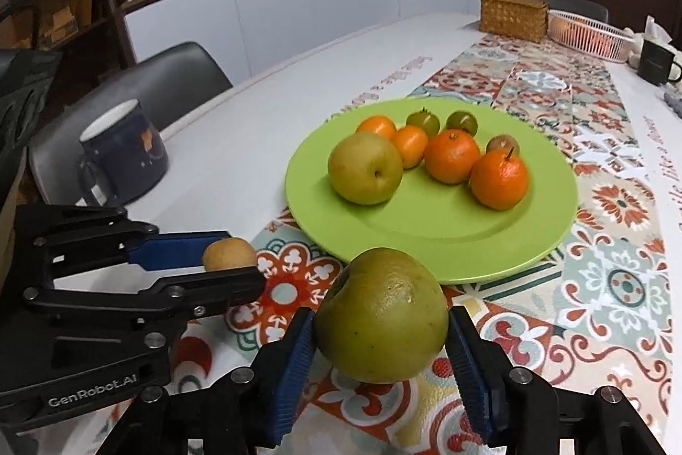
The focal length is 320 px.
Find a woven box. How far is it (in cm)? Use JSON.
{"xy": [513, 17], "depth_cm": 59.7}
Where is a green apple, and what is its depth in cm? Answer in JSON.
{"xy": [383, 316], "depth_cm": 9.4}
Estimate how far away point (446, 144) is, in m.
0.220
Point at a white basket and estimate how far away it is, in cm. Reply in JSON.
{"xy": [589, 33], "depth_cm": 54.0}
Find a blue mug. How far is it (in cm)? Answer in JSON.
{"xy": [124, 157], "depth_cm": 23.2}
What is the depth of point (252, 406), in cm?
6.9
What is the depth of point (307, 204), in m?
0.209
